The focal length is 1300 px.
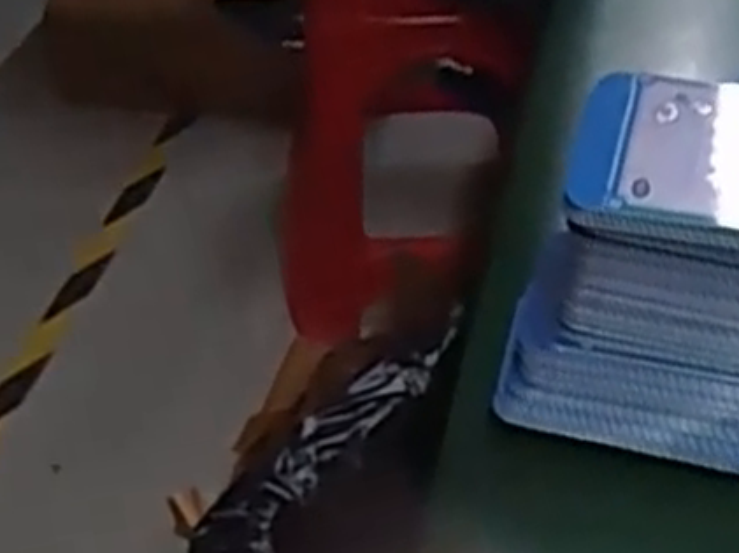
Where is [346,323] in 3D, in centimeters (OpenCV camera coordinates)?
(-2.3, 5.0, 140.3)

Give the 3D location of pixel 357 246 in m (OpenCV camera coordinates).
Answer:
(-0.012, -0.032, 1.391)

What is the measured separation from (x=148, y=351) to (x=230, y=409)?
0.464ft

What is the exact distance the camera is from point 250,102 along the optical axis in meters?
1.750

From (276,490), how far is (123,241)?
955mm

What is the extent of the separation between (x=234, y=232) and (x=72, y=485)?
388 mm

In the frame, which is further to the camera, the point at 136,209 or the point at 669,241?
the point at 136,209

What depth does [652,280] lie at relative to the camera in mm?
442

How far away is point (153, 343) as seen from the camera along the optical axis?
1.554 metres

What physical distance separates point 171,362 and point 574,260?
3.651 feet

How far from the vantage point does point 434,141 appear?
5.488 ft

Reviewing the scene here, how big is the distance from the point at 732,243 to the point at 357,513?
0.360 metres

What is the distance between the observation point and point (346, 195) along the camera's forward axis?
54.68 inches

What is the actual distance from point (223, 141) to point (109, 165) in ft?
0.480

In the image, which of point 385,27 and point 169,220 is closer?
point 385,27

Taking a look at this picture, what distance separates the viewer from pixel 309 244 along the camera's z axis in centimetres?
139.6

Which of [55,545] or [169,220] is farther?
[169,220]

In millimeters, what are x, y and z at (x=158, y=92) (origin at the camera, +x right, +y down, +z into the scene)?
(-278, -246, 1763)

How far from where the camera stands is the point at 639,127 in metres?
0.445

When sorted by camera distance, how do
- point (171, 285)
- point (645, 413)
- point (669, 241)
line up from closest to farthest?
point (669, 241), point (645, 413), point (171, 285)

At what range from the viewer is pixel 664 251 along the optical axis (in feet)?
1.413

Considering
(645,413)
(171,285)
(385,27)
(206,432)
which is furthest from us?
(171,285)

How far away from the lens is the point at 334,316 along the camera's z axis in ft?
4.610
